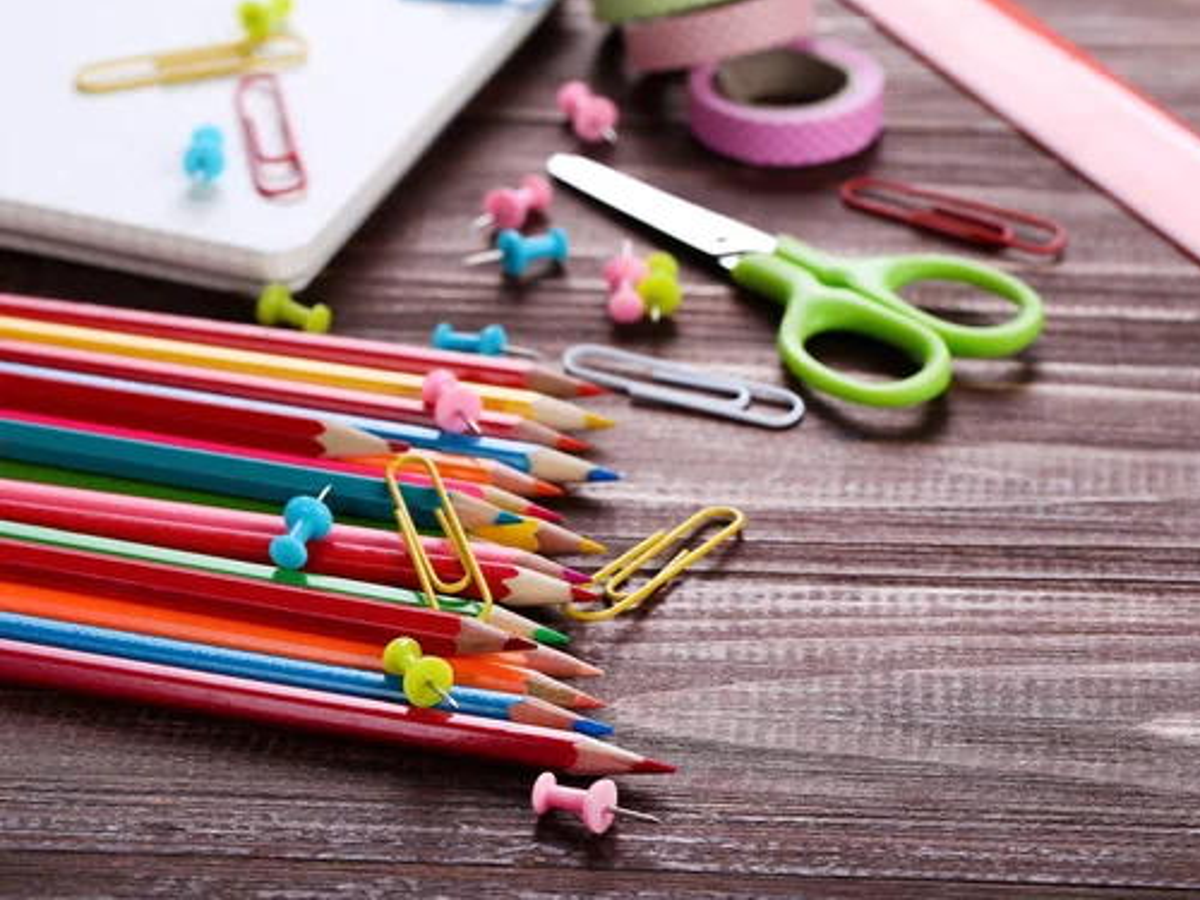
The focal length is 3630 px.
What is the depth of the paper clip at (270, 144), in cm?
80.9
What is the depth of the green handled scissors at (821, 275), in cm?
78.3
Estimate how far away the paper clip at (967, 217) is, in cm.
82.1
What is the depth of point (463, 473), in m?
0.723
